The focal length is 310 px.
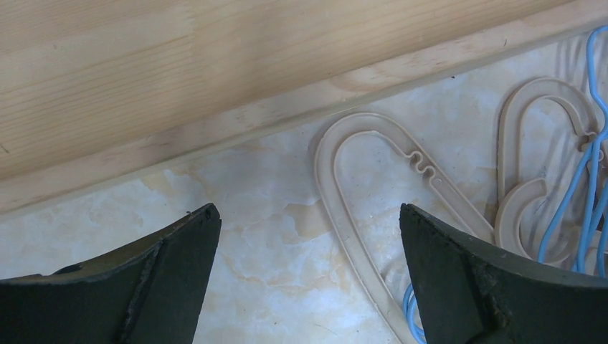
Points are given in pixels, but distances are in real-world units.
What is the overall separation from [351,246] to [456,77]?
15.0 cm

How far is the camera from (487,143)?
9.41 inches

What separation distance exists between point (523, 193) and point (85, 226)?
1.062 feet

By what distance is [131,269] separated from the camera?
77 millimetres

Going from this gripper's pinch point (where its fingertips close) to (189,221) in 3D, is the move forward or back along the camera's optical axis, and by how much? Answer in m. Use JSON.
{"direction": "back", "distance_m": 0.031}

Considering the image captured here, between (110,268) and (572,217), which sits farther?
(572,217)

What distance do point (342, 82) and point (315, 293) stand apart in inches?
5.97

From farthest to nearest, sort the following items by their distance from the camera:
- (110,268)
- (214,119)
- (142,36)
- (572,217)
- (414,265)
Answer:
(572,217) → (142,36) → (214,119) → (414,265) → (110,268)

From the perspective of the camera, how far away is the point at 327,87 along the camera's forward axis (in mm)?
173

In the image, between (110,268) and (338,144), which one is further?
(338,144)

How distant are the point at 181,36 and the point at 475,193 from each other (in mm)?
243

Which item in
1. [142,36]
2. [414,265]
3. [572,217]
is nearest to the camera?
[414,265]

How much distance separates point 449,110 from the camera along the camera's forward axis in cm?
23.5

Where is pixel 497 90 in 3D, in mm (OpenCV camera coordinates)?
(147, -63, 238)

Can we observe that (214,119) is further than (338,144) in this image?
No

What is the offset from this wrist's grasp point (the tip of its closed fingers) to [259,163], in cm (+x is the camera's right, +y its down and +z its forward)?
(-3.6, -2.5, 7.3)

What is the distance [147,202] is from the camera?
21.5cm

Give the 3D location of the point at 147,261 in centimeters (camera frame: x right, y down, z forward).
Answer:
(-4.4, 2.4, 8.4)

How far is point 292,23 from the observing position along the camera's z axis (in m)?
0.22

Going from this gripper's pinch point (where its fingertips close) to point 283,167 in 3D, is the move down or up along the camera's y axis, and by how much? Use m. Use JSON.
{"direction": "up", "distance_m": 0.023}

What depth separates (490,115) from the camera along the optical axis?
238mm

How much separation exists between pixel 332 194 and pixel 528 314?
169 mm

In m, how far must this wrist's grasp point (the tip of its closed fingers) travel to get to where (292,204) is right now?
0.08

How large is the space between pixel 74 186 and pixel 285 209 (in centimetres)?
12.6

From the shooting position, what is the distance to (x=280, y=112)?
17.0cm

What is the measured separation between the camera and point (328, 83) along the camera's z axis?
0.17m

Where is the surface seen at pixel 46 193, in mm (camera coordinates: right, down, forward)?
(-137, 11, 159)
